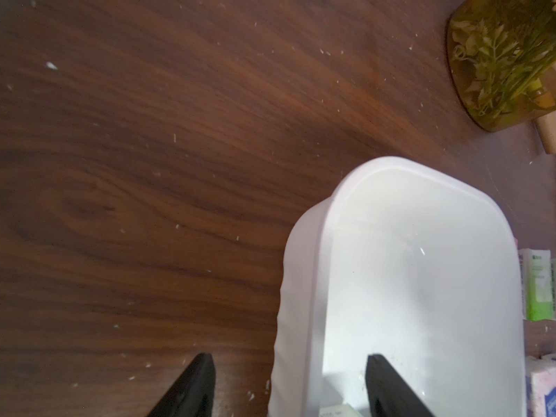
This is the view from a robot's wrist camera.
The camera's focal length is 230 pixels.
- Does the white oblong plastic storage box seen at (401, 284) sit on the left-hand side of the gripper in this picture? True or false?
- False
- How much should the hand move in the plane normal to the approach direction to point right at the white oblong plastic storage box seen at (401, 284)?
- Right: 8.8 centimeters, then down: 4.0 centimeters
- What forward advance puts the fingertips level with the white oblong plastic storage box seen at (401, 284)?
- 9.2 centimeters
